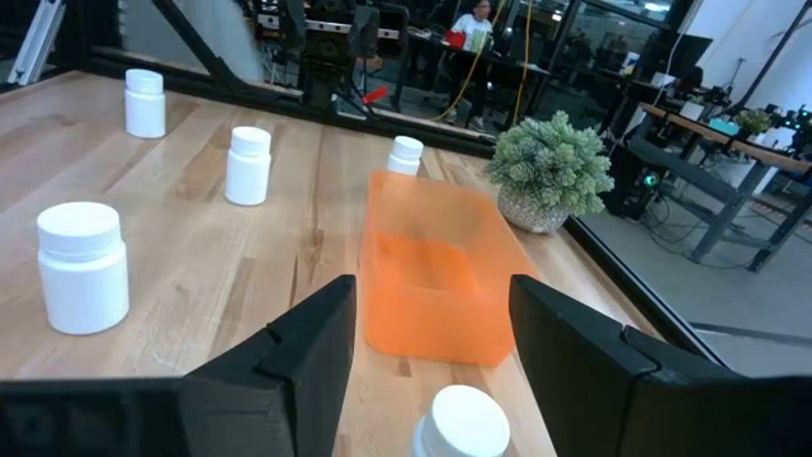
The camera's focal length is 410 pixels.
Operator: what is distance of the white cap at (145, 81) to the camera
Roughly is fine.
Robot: Approximately 46 centimeters
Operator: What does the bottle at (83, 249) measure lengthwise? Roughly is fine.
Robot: Approximately 8 centimeters
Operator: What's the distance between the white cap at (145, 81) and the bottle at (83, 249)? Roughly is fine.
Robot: Approximately 32 centimeters
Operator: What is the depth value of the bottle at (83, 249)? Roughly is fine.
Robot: Approximately 23 centimeters
